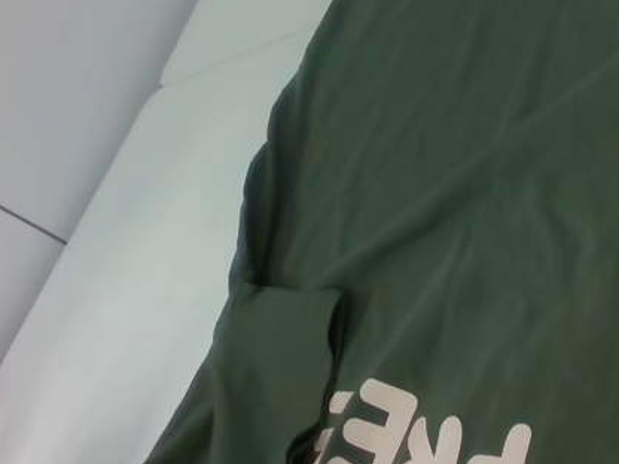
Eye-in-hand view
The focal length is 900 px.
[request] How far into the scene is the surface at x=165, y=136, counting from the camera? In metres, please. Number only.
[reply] 0.918
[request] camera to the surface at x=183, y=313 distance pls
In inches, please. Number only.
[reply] 26.6
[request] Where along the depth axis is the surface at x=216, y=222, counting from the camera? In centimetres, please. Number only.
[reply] 71.4
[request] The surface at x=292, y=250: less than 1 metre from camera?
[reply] yep
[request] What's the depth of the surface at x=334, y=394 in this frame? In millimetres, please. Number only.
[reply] 473
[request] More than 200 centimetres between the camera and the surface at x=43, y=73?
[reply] nope
